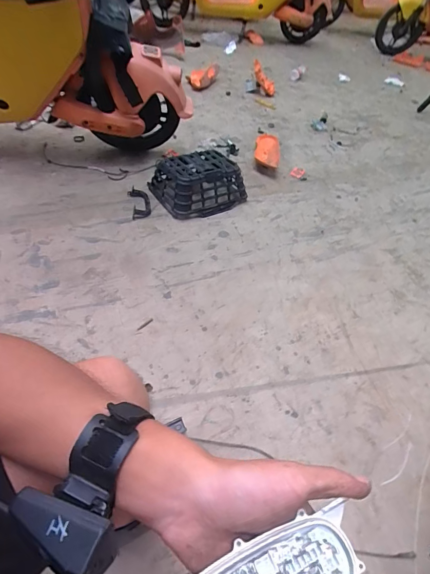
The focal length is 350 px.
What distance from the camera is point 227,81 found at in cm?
200.2

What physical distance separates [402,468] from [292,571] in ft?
2.241

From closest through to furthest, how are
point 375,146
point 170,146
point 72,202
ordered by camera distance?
point 72,202, point 170,146, point 375,146

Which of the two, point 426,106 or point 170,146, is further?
point 426,106

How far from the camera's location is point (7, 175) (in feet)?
3.784

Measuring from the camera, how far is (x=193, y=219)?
119.7 centimetres

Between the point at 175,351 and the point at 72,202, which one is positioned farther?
the point at 72,202

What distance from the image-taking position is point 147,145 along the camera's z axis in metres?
1.387

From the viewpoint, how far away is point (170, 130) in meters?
1.362

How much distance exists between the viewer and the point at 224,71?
6.625 ft

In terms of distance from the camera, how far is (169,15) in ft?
7.347

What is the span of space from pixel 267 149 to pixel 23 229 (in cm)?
104.3

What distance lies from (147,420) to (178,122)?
1.317 m

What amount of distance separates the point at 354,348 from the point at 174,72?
101.3 centimetres

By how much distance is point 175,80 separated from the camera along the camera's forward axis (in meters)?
1.146

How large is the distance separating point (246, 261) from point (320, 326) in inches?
11.96

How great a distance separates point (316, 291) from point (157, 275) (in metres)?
0.479

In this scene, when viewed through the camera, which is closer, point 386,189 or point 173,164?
point 173,164

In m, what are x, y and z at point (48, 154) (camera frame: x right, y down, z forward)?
(-0.611, -0.486, 1.283)

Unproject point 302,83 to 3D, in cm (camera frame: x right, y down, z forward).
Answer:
(53.4, -123.6, 211.7)

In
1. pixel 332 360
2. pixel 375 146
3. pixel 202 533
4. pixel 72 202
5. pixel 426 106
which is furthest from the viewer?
pixel 426 106

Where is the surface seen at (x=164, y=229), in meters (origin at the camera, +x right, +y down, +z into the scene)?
(-0.166, -0.188, 1.146)

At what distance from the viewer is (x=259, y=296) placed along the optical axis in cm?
101.4
